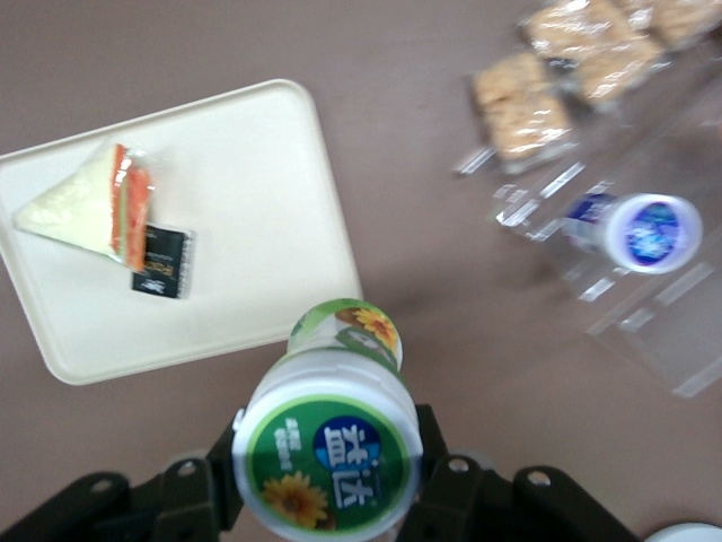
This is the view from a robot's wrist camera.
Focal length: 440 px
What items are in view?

Wrapped sandwich, black packet, tray, white-lidded containers, wrapped tan snacks, clear plastic holder, black gripper

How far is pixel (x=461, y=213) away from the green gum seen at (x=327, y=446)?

38 centimetres

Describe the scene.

A black gripper holds a white container with a green floral label above a brownish surface. On the left, a pale tray carries a wrapped triangular sandwich and a small black packet. On the right are wrapped tan snacks and a blue-and-white container in a clear plastic holder.

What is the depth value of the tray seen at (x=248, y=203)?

47 centimetres

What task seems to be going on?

The gripper seems to be moving a green-labelled container, either picking it up or placing it.

